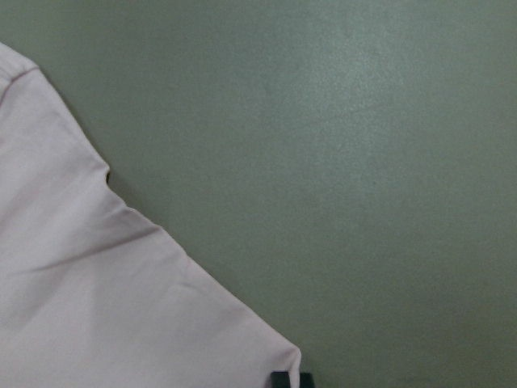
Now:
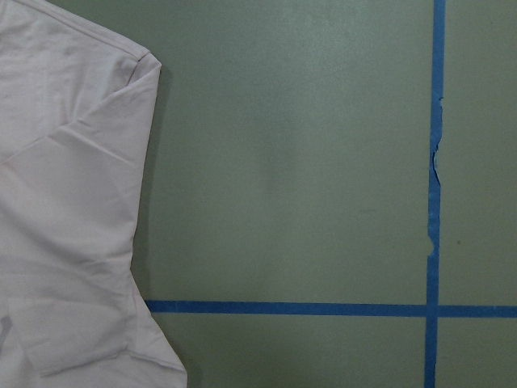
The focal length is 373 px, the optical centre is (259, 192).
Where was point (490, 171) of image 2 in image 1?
out of view
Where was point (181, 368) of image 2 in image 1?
out of view
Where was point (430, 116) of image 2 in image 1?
out of view
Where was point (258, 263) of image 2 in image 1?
out of view
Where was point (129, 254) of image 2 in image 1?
out of view
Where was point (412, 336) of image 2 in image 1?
out of view
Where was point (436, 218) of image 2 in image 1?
out of view
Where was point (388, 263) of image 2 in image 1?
out of view
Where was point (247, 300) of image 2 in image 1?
out of view
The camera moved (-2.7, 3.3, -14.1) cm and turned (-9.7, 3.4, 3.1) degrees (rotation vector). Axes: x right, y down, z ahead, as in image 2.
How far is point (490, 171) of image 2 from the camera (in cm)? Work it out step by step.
In image 1: out of view, so can't triangulate
Depth ≈ 31.0 cm
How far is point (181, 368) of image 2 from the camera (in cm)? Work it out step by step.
In image 1: out of view, so can't triangulate
Depth ≈ 29.5 cm
